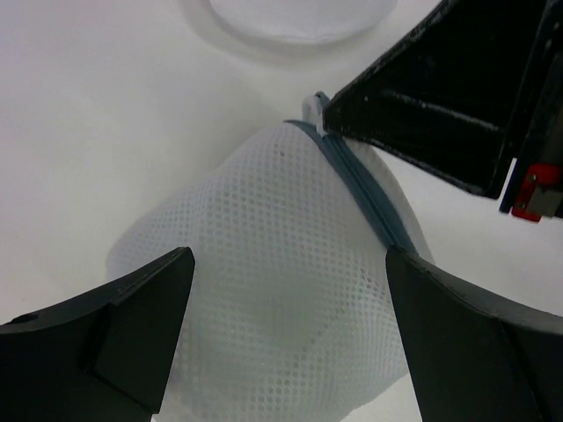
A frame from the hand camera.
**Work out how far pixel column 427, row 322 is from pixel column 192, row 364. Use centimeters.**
9.7 centimeters

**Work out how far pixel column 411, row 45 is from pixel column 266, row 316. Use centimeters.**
12.0 centimeters

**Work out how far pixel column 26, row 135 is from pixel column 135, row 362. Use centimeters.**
29.7 centimeters

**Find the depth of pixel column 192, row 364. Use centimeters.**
14.4 centimeters

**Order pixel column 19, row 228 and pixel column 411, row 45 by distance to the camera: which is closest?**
Pixel column 411, row 45

